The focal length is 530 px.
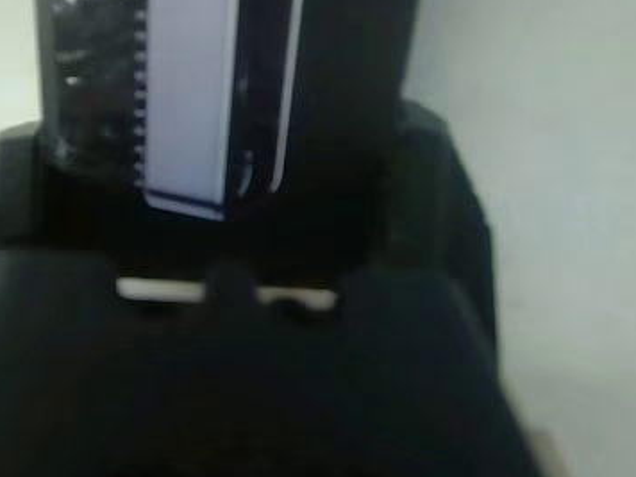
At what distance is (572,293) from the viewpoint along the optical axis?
12.8 cm

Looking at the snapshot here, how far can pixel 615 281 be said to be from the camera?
12.9 cm

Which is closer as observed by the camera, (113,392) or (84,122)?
(113,392)

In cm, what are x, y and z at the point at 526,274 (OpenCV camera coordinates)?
(4.3, 0.7, 12.7)

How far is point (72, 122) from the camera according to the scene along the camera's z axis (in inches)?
2.83

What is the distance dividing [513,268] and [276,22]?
82mm

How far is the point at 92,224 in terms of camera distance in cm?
7.9

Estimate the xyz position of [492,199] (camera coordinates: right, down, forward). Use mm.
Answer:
(37, -9, 127)

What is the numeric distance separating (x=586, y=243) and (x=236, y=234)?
81mm

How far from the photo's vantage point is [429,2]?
12.7cm

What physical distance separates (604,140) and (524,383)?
55 millimetres

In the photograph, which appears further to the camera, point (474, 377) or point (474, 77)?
point (474, 77)

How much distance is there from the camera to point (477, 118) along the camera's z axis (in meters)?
0.127

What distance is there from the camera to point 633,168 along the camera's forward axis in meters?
0.130

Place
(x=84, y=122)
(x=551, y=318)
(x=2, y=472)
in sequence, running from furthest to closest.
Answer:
(x=551, y=318)
(x=84, y=122)
(x=2, y=472)

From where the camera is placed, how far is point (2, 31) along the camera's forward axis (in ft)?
0.379

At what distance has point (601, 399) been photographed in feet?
0.419

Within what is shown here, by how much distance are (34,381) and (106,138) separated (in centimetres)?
4.1

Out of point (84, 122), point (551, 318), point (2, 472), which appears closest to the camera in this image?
point (2, 472)

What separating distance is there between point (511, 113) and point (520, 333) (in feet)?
0.155

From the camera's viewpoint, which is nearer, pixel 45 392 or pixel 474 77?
pixel 45 392

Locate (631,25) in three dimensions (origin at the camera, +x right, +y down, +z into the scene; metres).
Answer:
(0.069, -0.048, 0.132)
